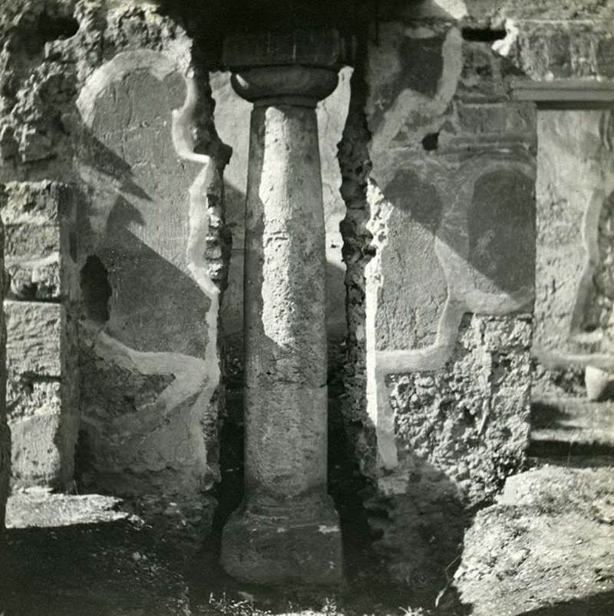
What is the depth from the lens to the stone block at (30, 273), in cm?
344.5
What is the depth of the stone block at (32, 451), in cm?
346.7
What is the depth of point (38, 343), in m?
3.459
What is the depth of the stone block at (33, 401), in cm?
346.9
